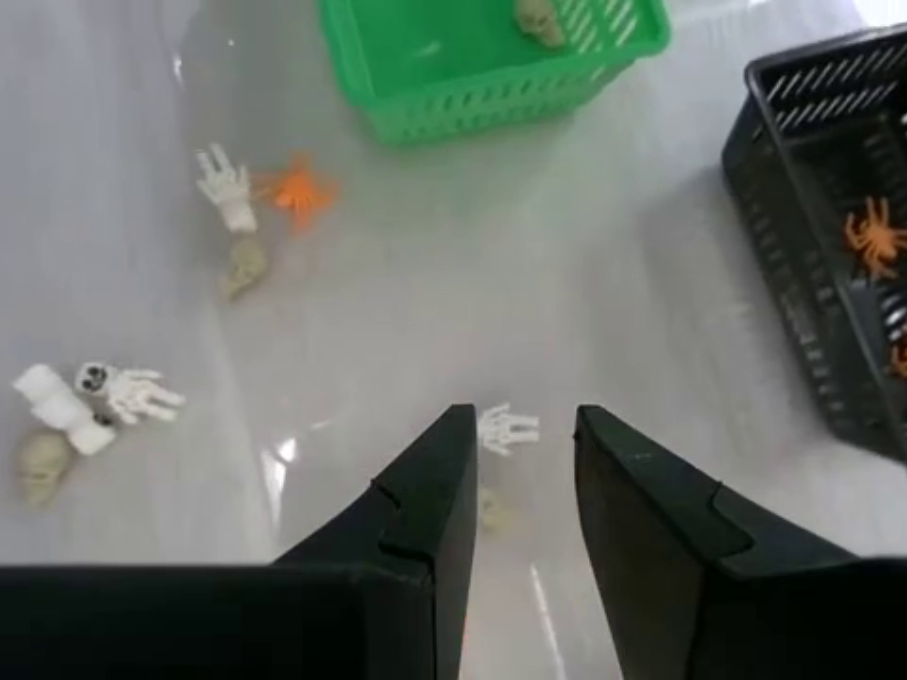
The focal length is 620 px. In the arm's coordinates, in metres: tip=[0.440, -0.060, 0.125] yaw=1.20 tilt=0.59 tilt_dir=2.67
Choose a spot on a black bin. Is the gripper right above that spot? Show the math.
Black bin: at (896, 114)
Where the gripper would land: (484, 463)
Gap right in the picture ≈ 0.182 m
Gap up in the picture ≈ 0.151 m
Picture right, in the arm's axes = (cos(yaw), sin(yaw)) = (cos(1.20), sin(1.20)) = (0.362, 0.932)
Picture up, in the arm's axes = (-sin(yaw), cos(yaw)) = (-0.932, 0.362)
Move = gap right × picture right + gap up × picture up = 0.182 × (0.362, 0.932) + 0.151 × (-0.932, 0.362) = (-0.075, 0.224) m
Goal = tip + move = (0.440, -0.060) + (-0.075, 0.224) = (0.365, 0.164) m
Length of the move = √((-0.075)² + 0.224²) = 0.236 m
Lined up (within 0.02 m)? 0.236 ≥ 0.02, so no
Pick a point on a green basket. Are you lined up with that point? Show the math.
Green basket: at (452, 93)
Where the gripper would land: (484, 463)
Gap right in the picture ≈ -0.015 m
Gap up in the picture ≈ 0.119 m
Picture right, in the arm's axes = (cos(yaw), sin(yaw)) = (cos(1.20), sin(1.20)) = (0.362, 0.932)
Picture up, in the arm's axes = (-sin(yaw), cos(yaw)) = (-0.932, 0.362)
Move = gap right × picture right + gap up × picture up = -0.015 × (0.362, 0.932) + 0.119 × (-0.932, 0.362) = (-0.116, 0.029) m
Goal = tip + move = (0.440, -0.060) + (-0.116, 0.029) = (0.324, -0.031) m
Length of the move = √((-0.116)² + 0.029²) = 0.120 m
Lined up (within 0.02 m)? 0.120 ≥ 0.02, so no
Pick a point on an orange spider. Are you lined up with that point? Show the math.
Orange spider: at (875, 242)
Where the gripper would land: (484, 463)
Gap right in the picture ≈ 0.168 m
Gap up in the picture ≈ 0.092 m
Picture right, in the arm's axes = (cos(yaw), sin(yaw)) = (cos(1.20), sin(1.20)) = (0.362, 0.932)
Picture up, in the arm's axes = (-sin(yaw), cos(yaw)) = (-0.932, 0.362)
Move = gap right × picture right + gap up × picture up = 0.168 × (0.362, 0.932) + 0.092 × (-0.932, 0.362) = (-0.025, 0.190) m
Goal = tip + move = (0.440, -0.060) + (-0.025, 0.190) = (0.415, 0.130) m
Length of the move = √((-0.025)² + 0.190²) = 0.192 m
Lined up (within 0.02 m)? 0.192 ≥ 0.02, so no
